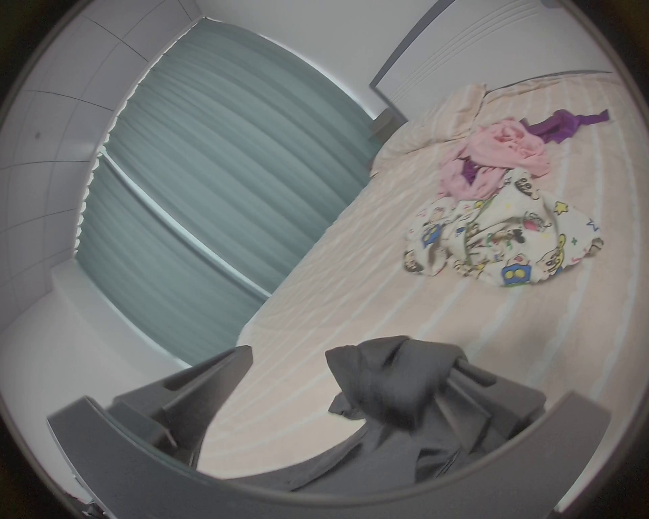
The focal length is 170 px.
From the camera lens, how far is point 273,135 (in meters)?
1.17

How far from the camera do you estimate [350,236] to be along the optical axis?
0.72 meters

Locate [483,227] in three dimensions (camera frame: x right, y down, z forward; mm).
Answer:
(216, -44, 184)

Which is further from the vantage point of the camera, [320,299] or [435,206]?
[320,299]

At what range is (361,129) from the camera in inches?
50.21

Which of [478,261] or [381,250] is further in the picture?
[381,250]

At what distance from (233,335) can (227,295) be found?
1.584 ft

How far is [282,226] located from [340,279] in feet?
3.27

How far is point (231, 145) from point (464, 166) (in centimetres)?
151.2

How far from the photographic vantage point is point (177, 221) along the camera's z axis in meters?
1.23

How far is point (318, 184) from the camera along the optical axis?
1.35 m

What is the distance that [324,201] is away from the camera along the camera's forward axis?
1.40m

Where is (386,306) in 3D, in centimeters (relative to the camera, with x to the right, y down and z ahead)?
(12.3, 9.1, 32.7)

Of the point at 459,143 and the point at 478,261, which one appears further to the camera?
the point at 459,143

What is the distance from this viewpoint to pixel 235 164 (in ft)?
3.90

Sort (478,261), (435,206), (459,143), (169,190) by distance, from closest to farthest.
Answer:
1. (478,261)
2. (435,206)
3. (459,143)
4. (169,190)

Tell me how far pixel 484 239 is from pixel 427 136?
61.6cm

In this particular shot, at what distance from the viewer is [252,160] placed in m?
1.20

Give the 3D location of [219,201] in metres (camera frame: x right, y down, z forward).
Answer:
(-0.851, -0.473, 1.256)

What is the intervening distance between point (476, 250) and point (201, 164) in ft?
5.60

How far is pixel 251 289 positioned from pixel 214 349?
3.216 feet

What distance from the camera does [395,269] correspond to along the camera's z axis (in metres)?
0.37

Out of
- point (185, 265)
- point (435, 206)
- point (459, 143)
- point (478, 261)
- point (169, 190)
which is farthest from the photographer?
point (185, 265)
